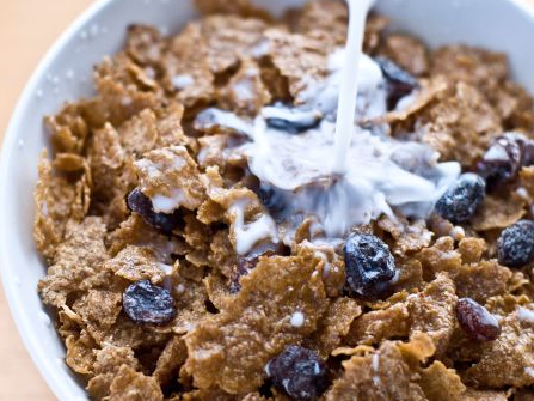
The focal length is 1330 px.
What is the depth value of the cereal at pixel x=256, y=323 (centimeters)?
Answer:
It's about 23.1 centimeters away.
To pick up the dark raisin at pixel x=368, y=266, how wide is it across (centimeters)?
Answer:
About 0.9 centimeters.
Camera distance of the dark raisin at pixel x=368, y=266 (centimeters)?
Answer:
It's 23.6 centimeters away.
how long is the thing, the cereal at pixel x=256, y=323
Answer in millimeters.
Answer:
Roughly 30 millimeters.
